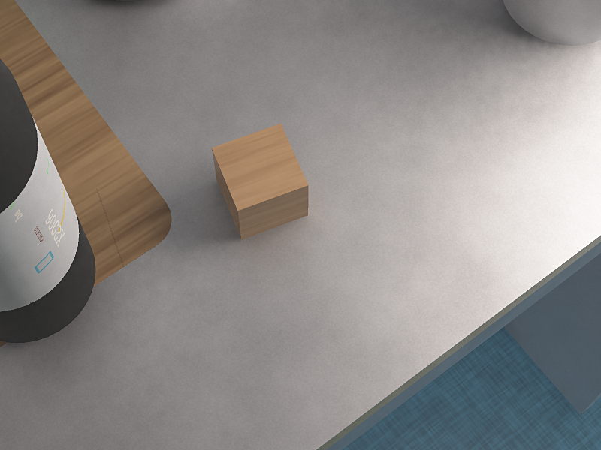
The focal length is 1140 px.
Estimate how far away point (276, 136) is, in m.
0.473
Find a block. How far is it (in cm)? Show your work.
Location: (261, 181)
Endpoints: (245, 136), (278, 225)
Apparent span = √((278 - 245)² + (225 - 136)²) = 95 px
Physical span ≈ 4.2 cm
Distance from the camera = focal length × physical span / apparent span = 1140 × 4.2 / 95 = 50.4 cm
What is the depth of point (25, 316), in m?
0.444
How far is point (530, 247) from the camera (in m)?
0.487
